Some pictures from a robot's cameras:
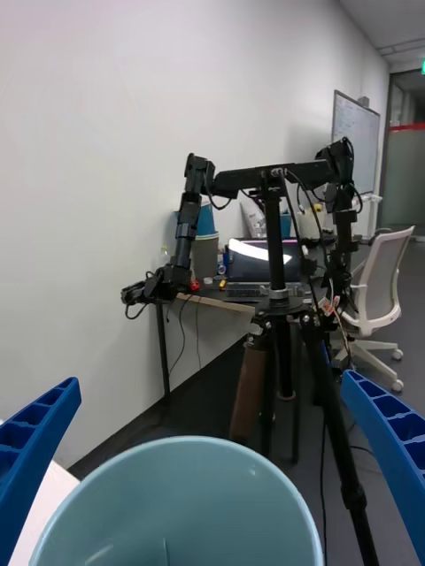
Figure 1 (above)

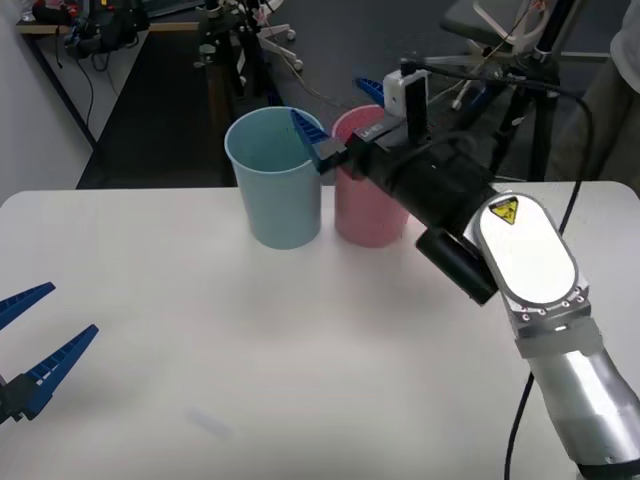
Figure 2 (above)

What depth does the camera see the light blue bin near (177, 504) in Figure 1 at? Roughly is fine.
1 foot
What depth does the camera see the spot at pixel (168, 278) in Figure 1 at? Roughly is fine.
2 feet
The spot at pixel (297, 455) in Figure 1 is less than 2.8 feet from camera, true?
No
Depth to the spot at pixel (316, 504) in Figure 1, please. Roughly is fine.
5 feet
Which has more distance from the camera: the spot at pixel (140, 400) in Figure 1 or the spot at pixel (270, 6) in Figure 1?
The spot at pixel (270, 6) in Figure 1
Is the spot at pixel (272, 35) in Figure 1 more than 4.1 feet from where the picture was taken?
Yes
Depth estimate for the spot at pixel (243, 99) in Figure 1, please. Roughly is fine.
7 feet
